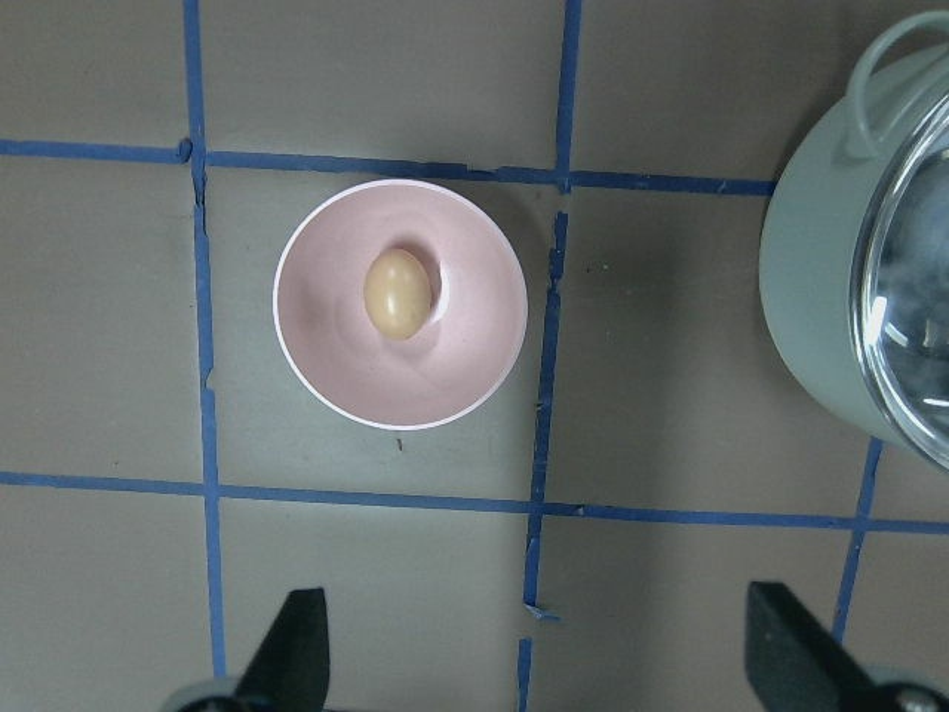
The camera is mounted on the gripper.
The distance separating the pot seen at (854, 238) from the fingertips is 26.5 cm.
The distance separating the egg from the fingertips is 29.6 cm.
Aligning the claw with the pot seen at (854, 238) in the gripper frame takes 16.7 cm to the right and 9.5 cm up.
